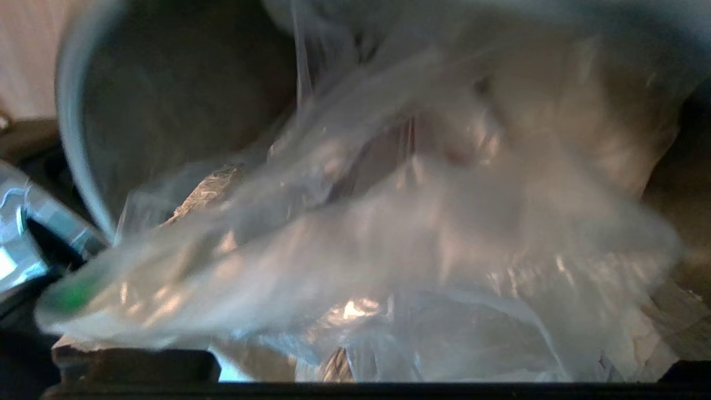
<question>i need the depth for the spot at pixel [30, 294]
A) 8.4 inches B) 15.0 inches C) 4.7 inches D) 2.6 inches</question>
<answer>B</answer>
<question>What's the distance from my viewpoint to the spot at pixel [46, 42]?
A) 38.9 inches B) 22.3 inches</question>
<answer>B</answer>
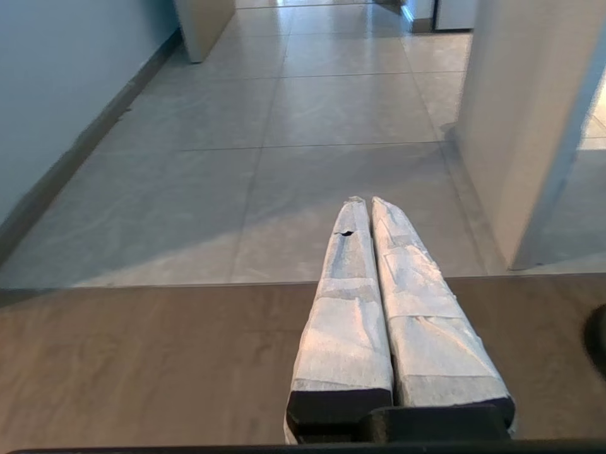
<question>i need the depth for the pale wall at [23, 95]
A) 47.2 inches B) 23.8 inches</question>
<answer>A</answer>
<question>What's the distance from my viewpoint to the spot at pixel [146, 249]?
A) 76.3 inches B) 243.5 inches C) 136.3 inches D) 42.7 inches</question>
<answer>D</answer>
